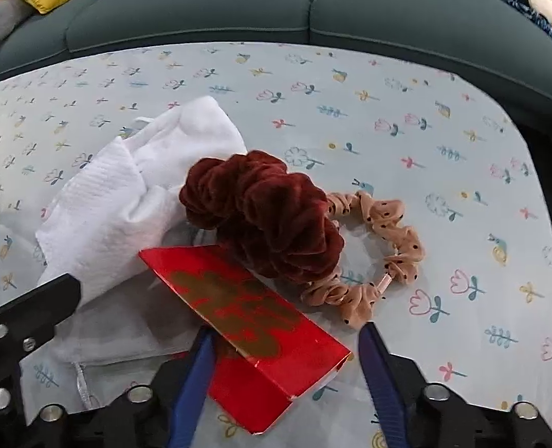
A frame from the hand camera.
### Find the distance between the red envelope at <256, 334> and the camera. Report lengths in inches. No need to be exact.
5in

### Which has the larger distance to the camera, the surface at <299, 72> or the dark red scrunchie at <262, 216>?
The surface at <299, 72>

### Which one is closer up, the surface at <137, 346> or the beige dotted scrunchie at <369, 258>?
The surface at <137, 346>

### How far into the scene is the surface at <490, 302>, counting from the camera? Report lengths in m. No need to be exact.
0.15m

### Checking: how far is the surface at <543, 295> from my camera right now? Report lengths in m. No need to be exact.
0.15m

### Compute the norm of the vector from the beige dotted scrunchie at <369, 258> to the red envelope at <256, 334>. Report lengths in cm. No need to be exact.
8cm

